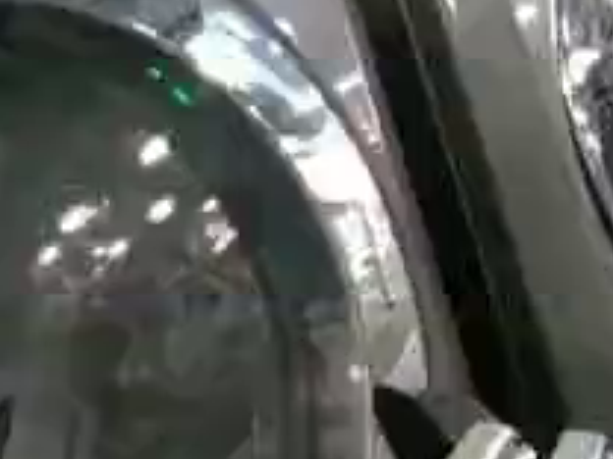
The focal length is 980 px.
From this vantage point, how far off is the spot at (45, 198)?
[1] 22in [2] 11in
[1]
Depth of the spot at (419, 280) from the viewer?
[1] 16in [2] 26in [3] 42in
[2]
I'd like the distance from the camera to the spot at (496, 348).
[1] 49in [2] 33in
[2]
Quick one: depth of the spot at (590, 266)?
[1] 34in [2] 10in [3] 18in [4] 62in
[1]
How far away from the viewer does the spot at (243, 116) sit?
[1] 41in [2] 13in [3] 73in [4] 23in
[4]
